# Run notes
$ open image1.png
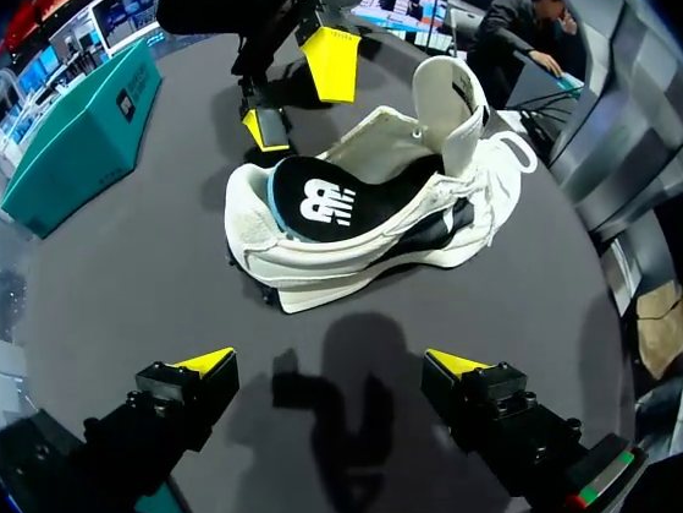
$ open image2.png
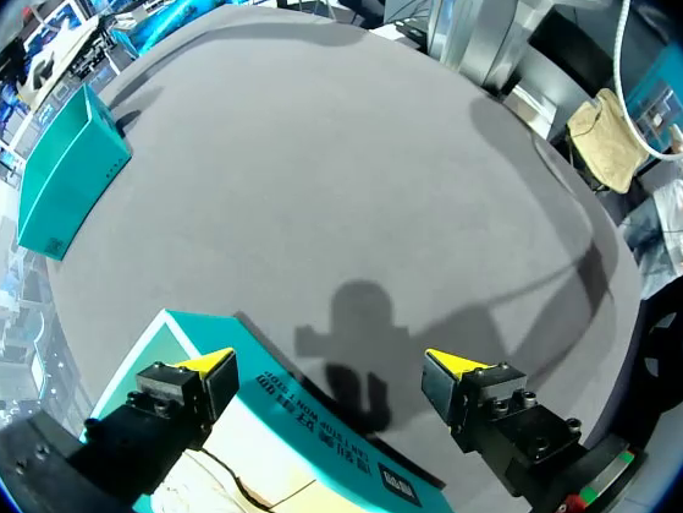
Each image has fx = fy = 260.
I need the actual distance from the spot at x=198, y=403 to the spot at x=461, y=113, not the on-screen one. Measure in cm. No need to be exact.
51 cm
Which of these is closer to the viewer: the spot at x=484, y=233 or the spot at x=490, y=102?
the spot at x=484, y=233
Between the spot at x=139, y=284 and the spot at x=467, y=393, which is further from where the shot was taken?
the spot at x=139, y=284
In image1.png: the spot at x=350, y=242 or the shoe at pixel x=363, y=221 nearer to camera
the spot at x=350, y=242
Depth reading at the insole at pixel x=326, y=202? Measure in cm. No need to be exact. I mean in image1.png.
16 cm
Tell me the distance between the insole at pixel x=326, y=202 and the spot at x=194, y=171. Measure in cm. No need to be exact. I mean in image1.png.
22 cm
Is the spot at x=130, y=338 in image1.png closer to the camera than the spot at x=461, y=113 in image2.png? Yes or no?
yes
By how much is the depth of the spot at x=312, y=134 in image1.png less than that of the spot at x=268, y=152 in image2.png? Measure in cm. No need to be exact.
5 cm
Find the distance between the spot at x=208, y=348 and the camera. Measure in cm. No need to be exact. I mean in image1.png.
20 cm
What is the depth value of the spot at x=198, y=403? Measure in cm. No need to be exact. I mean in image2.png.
7 cm
